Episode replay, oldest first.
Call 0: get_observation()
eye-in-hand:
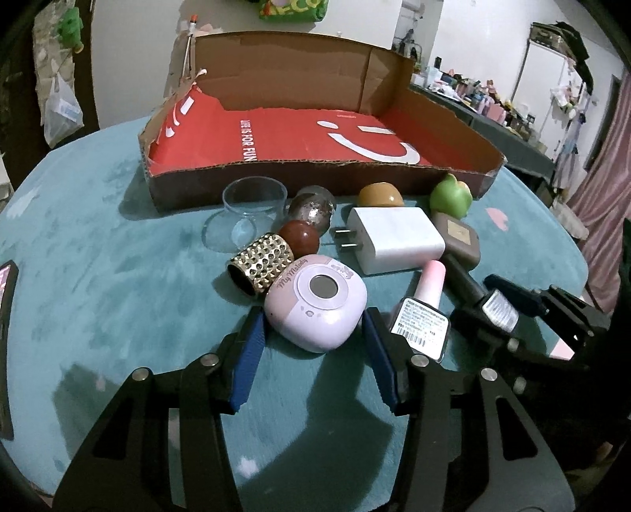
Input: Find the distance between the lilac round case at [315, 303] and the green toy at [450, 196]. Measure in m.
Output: About 0.161 m apart.
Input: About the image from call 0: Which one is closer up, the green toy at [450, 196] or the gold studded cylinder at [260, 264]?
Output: I'd say the gold studded cylinder.
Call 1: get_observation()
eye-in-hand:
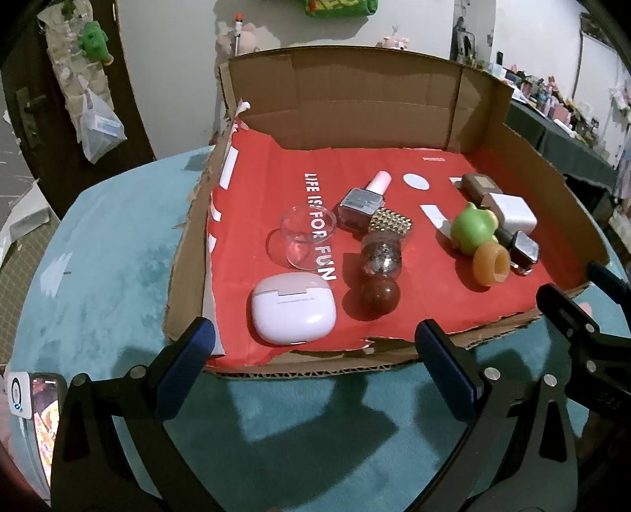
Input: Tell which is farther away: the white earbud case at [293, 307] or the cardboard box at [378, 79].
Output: The more distant is the cardboard box.
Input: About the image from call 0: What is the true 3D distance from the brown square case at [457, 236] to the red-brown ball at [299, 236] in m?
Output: Roughly 0.124 m.
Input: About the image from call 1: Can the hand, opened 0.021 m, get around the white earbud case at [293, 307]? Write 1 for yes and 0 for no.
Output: 0
